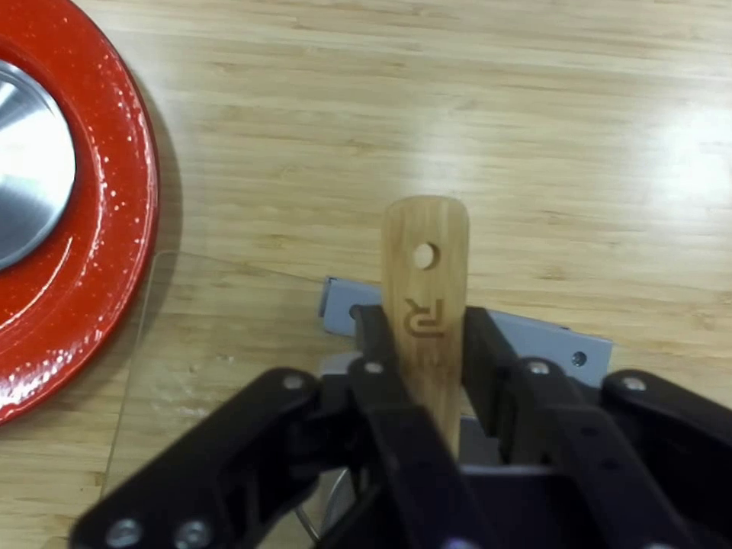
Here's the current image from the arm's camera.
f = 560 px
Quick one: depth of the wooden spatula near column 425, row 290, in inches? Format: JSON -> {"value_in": 6.3}
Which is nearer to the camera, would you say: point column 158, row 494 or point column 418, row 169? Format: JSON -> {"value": "point column 158, row 494"}
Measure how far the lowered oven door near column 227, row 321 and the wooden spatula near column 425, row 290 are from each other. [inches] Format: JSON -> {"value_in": 6.7}
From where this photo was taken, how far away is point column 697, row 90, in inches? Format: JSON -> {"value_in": 13.4}
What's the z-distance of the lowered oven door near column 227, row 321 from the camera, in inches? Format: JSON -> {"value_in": 11.8}
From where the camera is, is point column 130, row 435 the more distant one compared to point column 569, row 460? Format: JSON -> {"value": true}
